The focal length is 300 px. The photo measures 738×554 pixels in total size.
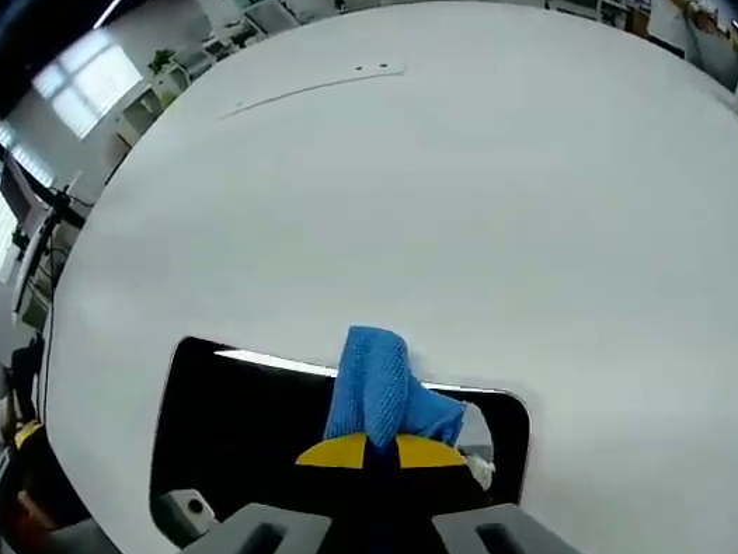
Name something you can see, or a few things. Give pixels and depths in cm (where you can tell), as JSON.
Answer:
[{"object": "cloth", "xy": [376, 383], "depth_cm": 10.9}, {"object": "dark mirror", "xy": [236, 411]}, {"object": "thin strip", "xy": [309, 89], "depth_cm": 34.5}]

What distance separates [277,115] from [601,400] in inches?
16.41

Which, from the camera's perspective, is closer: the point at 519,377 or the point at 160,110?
the point at 519,377

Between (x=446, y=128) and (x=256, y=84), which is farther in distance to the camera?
(x=256, y=84)

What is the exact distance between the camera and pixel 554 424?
0.109 meters

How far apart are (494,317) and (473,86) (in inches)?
10.50

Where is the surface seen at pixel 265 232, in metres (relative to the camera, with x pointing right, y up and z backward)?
(-0.080, 0.036, -0.219)

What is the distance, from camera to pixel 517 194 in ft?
0.587

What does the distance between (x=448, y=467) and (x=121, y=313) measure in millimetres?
335

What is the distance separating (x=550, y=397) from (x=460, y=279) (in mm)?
80

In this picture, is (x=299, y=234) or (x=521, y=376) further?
(x=299, y=234)

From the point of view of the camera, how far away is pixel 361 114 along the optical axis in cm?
27.2

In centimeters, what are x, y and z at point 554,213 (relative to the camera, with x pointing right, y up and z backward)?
(12.2, 4.4, -16.5)

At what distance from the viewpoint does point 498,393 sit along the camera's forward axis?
11.7 centimetres

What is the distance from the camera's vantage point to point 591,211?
159 mm

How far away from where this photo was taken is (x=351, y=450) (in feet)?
0.287

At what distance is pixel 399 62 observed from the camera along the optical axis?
1.079ft

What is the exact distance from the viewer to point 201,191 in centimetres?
28.5
